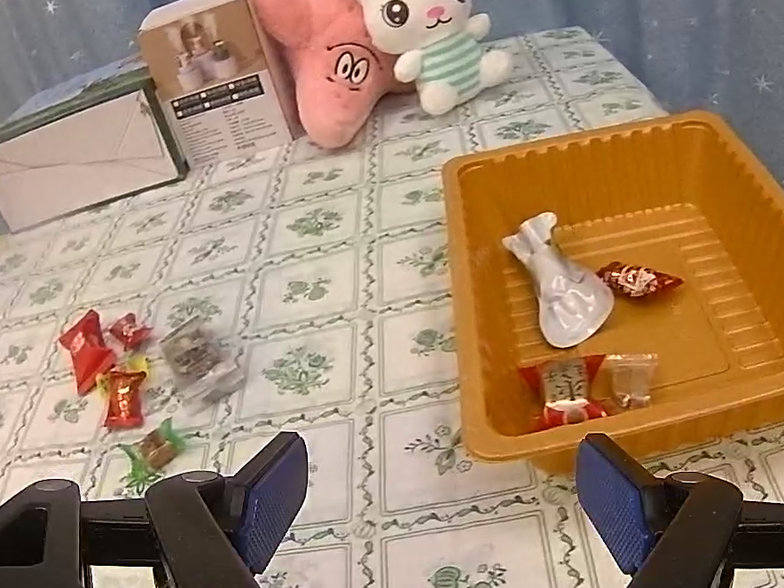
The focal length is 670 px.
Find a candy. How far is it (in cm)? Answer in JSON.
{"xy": [632, 280], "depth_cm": 41.1}
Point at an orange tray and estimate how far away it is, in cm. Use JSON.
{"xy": [765, 320], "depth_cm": 38.0}
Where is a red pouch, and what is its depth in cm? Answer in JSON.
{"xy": [121, 385], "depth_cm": 44.2}
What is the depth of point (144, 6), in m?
0.945
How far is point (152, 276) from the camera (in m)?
0.575
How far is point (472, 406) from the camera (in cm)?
30.6
